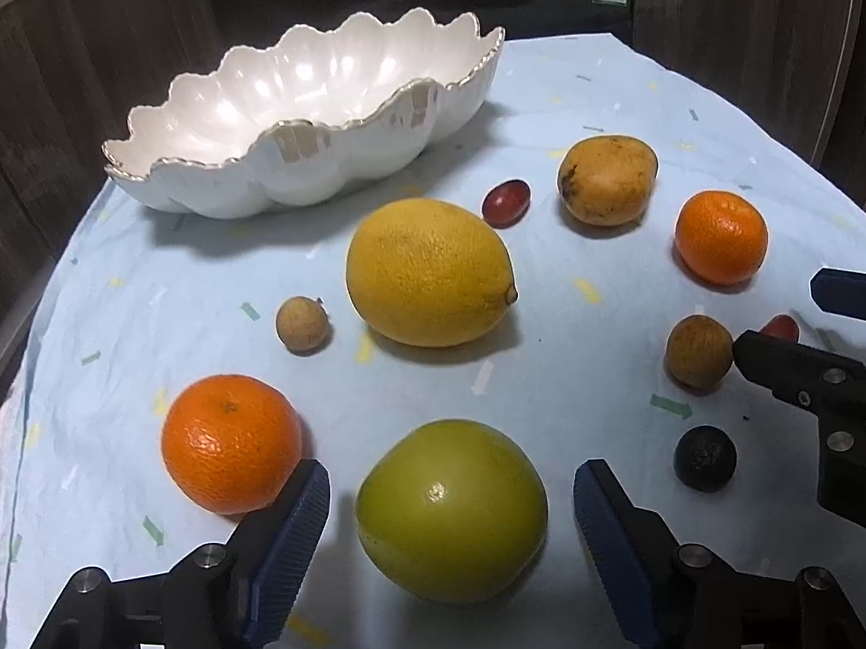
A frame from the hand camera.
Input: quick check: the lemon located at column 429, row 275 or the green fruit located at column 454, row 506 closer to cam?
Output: The green fruit
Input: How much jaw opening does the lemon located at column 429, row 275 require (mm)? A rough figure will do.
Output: ~56 mm
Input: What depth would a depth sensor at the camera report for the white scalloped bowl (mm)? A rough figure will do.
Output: ~167 mm
